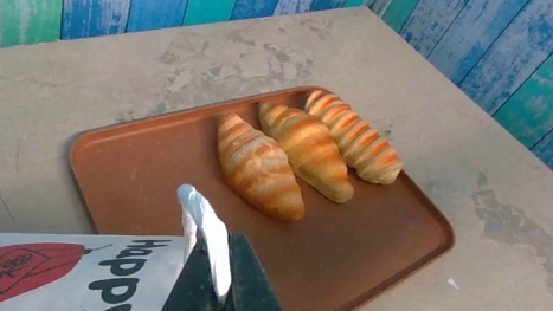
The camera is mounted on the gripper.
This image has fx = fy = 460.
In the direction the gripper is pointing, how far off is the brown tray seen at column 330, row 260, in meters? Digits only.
0.271
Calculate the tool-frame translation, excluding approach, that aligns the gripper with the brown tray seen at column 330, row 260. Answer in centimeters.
right by 11.1, down by 28.5
